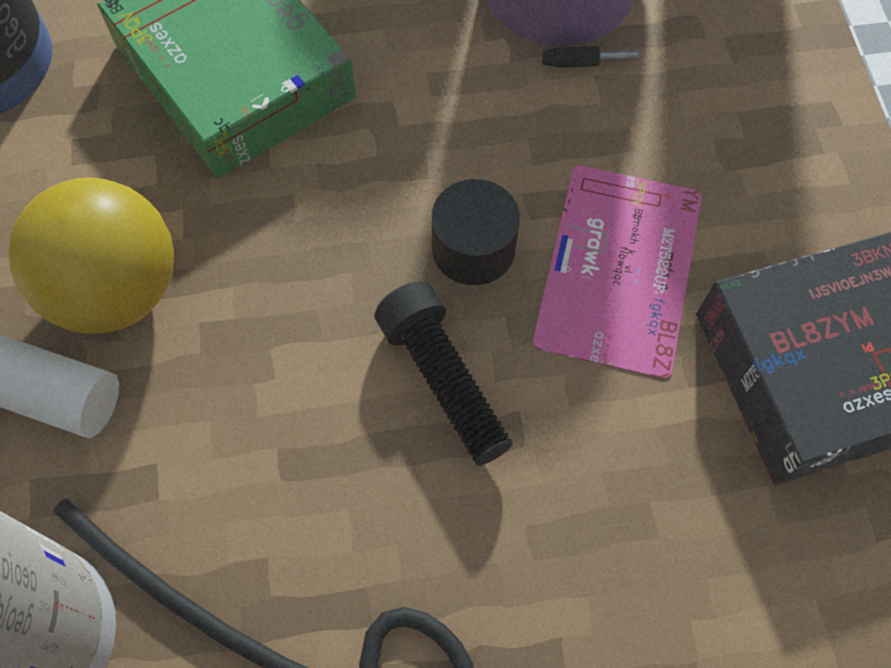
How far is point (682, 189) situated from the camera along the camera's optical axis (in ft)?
1.305

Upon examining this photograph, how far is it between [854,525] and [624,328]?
0.356ft

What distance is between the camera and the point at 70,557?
30.9cm

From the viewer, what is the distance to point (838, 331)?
0.340 meters

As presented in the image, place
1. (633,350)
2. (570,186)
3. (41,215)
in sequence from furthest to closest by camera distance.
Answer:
(570,186) → (633,350) → (41,215)

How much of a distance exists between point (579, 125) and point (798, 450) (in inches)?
6.61

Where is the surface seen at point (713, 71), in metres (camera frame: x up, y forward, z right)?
(0.116, 0.423, 0.118)

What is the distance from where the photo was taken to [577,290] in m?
0.378

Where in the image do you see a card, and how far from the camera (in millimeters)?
(619, 272), 382 millimeters

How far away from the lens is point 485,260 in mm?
361

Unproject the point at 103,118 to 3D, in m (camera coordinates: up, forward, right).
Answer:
(0.092, 0.411, -0.146)

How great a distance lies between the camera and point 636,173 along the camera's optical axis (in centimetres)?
40.2

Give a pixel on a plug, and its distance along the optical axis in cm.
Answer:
[584,56], 41.7 cm

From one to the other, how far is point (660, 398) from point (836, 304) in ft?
0.232

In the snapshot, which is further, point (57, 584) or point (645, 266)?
point (645, 266)

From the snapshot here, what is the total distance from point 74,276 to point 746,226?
25.8 centimetres

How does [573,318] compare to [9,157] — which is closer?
[573,318]

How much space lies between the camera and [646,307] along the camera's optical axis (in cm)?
37.6

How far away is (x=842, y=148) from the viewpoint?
0.408 metres
